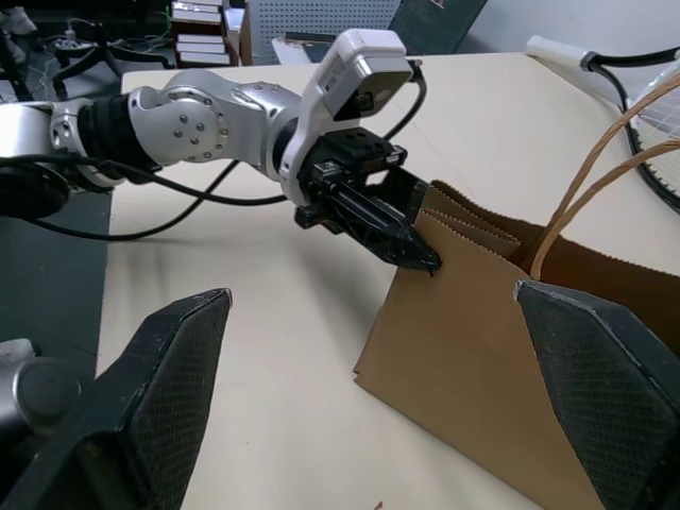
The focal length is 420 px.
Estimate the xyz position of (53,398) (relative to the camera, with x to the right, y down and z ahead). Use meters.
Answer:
(-0.261, 0.134, 0.385)

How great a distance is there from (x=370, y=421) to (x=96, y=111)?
290 millimetres

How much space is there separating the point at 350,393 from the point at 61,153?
0.876 feet

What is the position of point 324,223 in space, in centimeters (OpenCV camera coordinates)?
(-0.7, -2.0, 27.8)

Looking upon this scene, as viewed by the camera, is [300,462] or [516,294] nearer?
[516,294]

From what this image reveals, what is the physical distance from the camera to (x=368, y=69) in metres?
0.21

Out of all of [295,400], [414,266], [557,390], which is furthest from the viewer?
[295,400]

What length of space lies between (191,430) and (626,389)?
73 millimetres

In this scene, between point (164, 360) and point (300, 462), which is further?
point (300, 462)

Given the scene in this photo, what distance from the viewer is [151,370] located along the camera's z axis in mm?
64

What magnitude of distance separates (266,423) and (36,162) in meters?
0.24

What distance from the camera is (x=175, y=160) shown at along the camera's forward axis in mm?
306

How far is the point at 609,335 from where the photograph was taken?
0.07 meters

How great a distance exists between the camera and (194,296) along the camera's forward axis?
0.298ft

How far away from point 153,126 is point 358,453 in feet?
0.85

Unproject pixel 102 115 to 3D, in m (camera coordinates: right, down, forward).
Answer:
(-0.162, -0.097, 0.291)

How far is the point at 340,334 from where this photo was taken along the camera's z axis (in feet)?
1.09

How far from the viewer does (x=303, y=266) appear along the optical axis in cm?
37.4

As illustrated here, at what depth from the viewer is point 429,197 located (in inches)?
8.99

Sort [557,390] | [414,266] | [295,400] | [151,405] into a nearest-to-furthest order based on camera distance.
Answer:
[151,405], [557,390], [414,266], [295,400]

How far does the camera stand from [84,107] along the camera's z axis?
0.968ft

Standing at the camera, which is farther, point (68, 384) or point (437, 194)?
point (68, 384)

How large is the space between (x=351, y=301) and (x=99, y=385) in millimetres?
297
